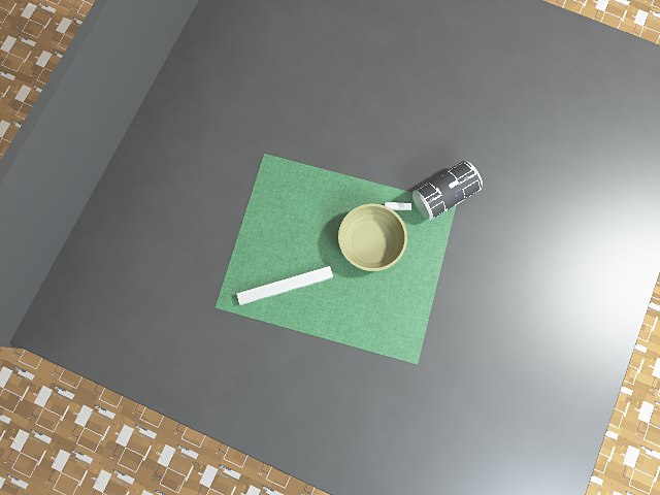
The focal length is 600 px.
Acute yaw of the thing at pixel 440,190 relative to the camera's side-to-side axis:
32 deg
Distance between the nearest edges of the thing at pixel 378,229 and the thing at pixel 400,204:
1.5 centimetres
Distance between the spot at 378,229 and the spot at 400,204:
6.5 centimetres
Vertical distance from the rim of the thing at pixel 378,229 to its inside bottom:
4.2 centimetres
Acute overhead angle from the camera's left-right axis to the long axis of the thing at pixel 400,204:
2 deg
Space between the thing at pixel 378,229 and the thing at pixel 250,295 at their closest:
3.6 centimetres
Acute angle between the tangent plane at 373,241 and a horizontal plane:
0 deg
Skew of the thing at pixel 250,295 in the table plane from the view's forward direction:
74 deg
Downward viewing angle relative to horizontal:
78 deg
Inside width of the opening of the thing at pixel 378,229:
12.1 centimetres
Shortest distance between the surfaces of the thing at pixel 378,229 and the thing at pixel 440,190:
4.8 centimetres
